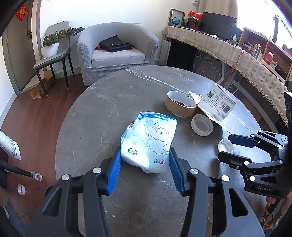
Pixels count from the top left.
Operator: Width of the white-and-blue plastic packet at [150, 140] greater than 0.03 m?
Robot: yes
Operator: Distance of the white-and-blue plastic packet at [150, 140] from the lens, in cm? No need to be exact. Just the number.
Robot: 13
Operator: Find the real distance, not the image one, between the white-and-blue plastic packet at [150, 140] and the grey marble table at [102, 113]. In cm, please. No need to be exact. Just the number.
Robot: 9
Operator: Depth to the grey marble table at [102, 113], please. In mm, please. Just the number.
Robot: 171
